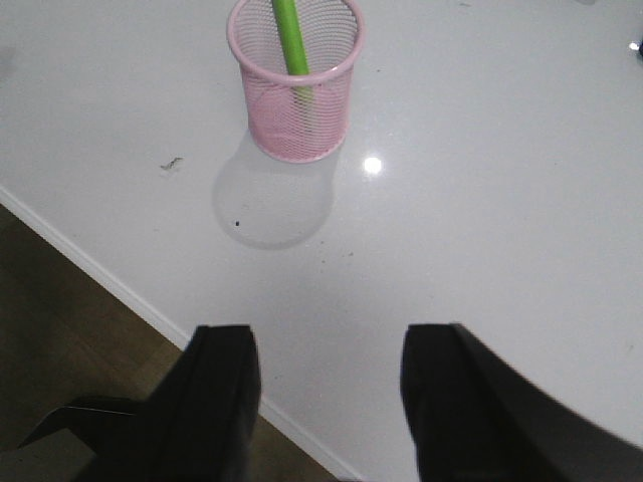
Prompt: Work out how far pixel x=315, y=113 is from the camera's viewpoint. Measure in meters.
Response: 0.340 meters

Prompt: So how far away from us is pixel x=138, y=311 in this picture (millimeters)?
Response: 343 millimeters

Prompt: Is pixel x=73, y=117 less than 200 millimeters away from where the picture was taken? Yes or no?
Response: no

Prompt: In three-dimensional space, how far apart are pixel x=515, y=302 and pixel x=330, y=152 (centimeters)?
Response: 17.8 centimeters

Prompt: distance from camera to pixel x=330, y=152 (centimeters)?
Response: 39.4 centimeters

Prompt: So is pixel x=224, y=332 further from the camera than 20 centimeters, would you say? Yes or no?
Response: no

